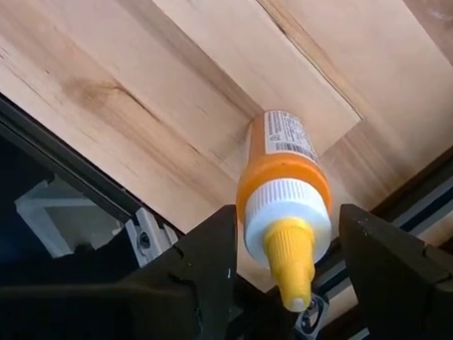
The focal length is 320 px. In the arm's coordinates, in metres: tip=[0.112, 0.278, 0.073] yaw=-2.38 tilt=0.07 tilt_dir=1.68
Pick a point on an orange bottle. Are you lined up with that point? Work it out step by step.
Orange bottle: pixel (280, 192)
Where the gripper would land: (295, 216)
Offset right in the image ≈ -0.005 m
Offset up in the image ≈ 0.014 m
Image right, in the arm's axes = (cos(yaw), sin(yaw)) = (cos(-2.38), sin(-2.38)) = (-0.724, -0.690)
Image up, in the arm's axes = (-sin(yaw), cos(yaw)) = (0.690, -0.724)
Move = offset right × image right + offset up × image up = -0.005 × (-0.724, -0.690) + 0.014 × (0.690, -0.724) = (0.013, -0.007) m
Goal = tip + move = (0.112, 0.278) + (0.013, -0.007) = (0.125, 0.271) m
Length of the move = √(0.013² + (-0.007)²) = 0.015 m
Lined up (within 0.02 m)? 0.015 < 0.02, so yes
